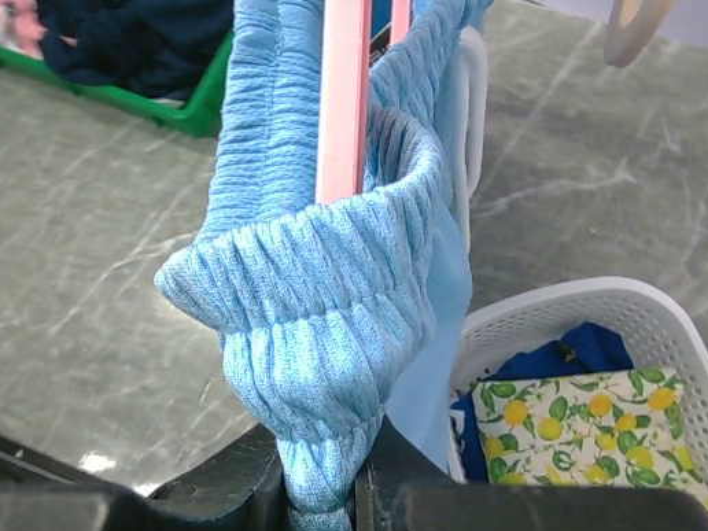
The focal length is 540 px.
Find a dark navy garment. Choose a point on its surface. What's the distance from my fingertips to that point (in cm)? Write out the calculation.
Where the fingertips would meet: at (331, 393), depth ≈ 14.9 cm
Dark navy garment: at (152, 48), depth ≈ 61.2 cm
Forward = object depth - fingertip depth = 61.2 - 14.9 = 46.3 cm
Right of the fingertips ≈ -22.1 cm
Down from the fingertips ≈ -33.7 cm
Total distance = √(forward² + right² + down²) = √(46.3² + (-22.1)² + (-33.7)²) = 61.4 cm
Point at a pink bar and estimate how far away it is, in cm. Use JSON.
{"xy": [345, 33], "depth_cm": 9.4}
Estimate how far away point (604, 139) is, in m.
0.611
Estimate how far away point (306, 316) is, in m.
0.082
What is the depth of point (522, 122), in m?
0.624
